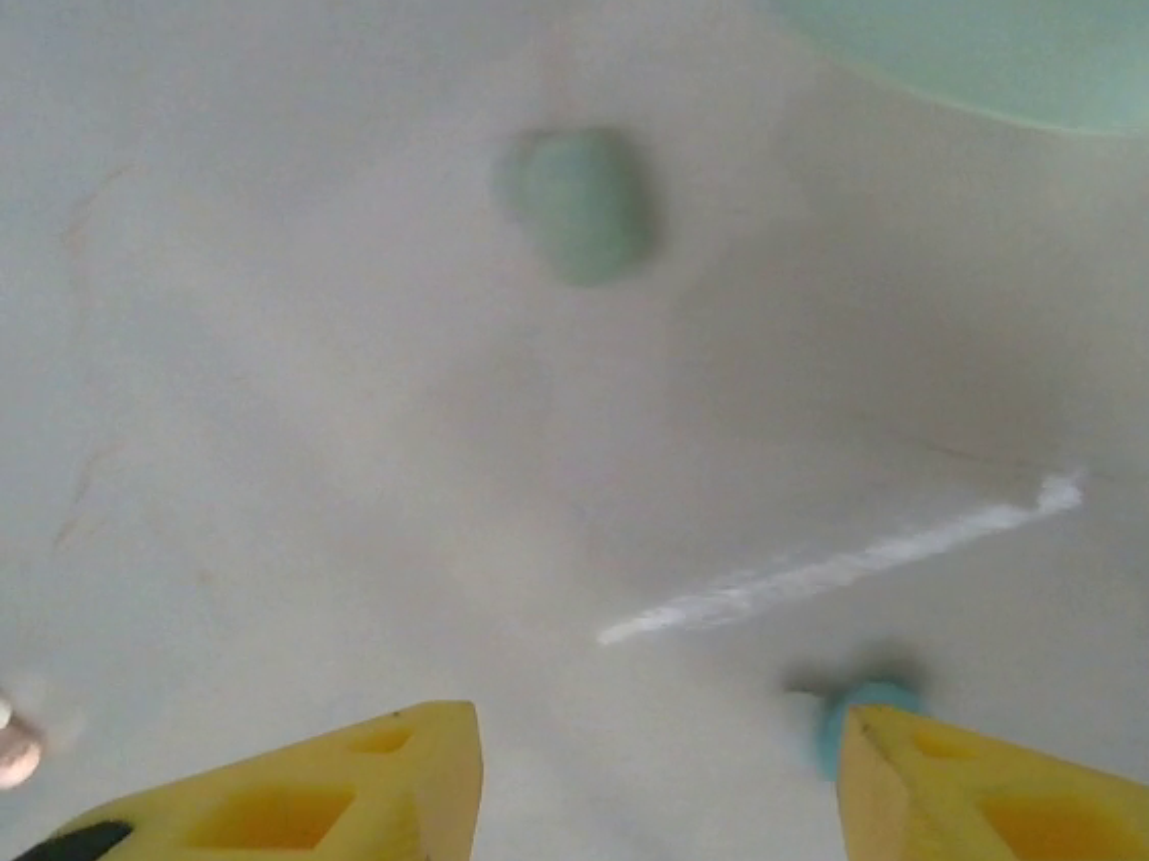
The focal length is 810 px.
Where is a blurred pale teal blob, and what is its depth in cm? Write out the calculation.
Position in the image: (582, 205)
Endpoints: (535, 131), (638, 265)
Size in the image = √((638 - 535)² + (265 - 131)²) = 169 px
True size ≈ 2.5 cm
Depth = focal length × true size / size in the image = 810 × 2.5 / 169 = 12.0 cm
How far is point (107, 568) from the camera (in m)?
0.191
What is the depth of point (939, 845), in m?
0.064
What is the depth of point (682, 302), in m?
0.122
